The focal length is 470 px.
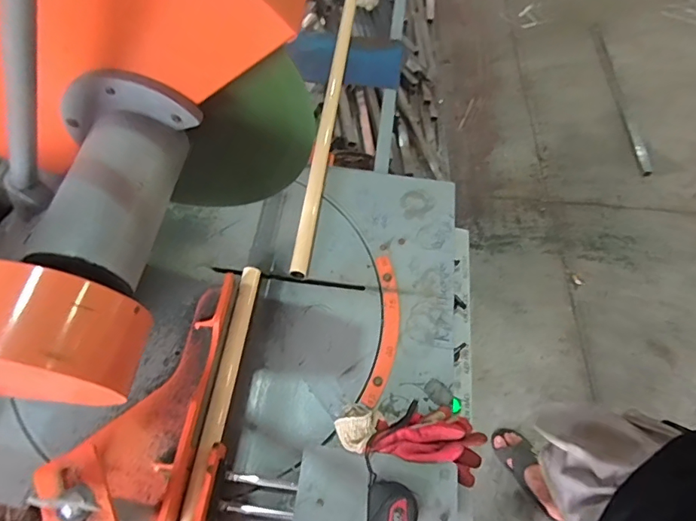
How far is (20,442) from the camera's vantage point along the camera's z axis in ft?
2.160

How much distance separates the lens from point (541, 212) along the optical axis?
1.784m

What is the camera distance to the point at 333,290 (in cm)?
76.6

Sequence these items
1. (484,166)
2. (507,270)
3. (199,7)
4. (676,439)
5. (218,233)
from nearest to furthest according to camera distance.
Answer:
(199,7), (676,439), (218,233), (507,270), (484,166)

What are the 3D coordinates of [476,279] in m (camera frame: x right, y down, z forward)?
(0.437, 0.065, 1.601)

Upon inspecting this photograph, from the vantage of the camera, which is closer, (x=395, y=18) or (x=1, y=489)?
(x=1, y=489)

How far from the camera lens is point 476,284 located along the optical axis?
5.237 ft

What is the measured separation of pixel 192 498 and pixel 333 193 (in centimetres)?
52.5

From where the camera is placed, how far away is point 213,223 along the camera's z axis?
32.78 inches

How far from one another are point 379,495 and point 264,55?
1.637 ft

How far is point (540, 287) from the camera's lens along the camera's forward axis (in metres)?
1.619

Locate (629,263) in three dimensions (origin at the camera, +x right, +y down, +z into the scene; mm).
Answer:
(1002, 12, 1675)

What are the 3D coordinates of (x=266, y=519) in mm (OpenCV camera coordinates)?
(-103, 327, 592)

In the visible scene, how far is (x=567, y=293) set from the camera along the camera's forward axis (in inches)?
63.52

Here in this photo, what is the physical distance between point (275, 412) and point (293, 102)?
428 mm

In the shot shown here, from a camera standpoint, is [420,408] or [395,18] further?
[395,18]

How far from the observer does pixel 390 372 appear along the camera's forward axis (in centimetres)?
70.6

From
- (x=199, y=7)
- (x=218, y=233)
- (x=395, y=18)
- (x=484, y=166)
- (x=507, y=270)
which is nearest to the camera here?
(x=199, y=7)

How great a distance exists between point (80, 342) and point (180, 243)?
51.4cm

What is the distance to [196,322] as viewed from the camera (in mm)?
719

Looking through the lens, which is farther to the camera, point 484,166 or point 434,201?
point 484,166

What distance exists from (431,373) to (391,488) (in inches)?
7.37
